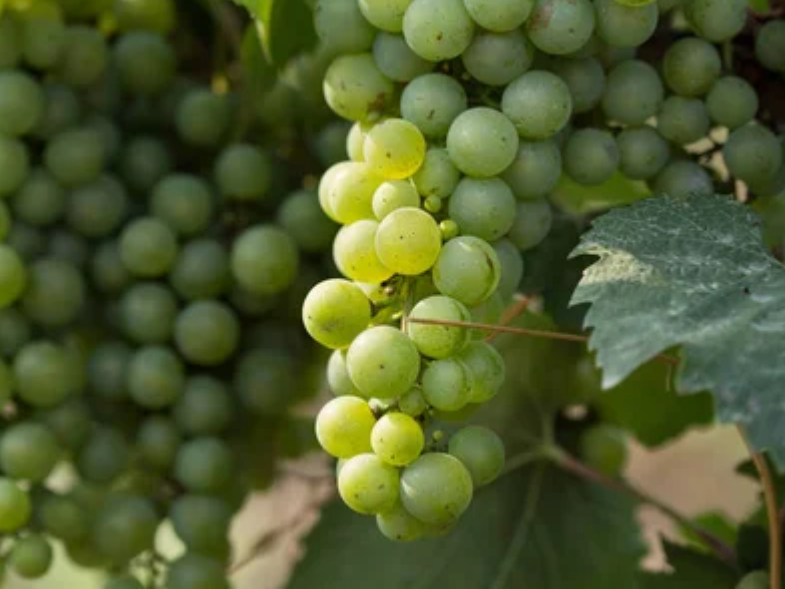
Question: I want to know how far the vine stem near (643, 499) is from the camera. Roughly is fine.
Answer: around 451 mm

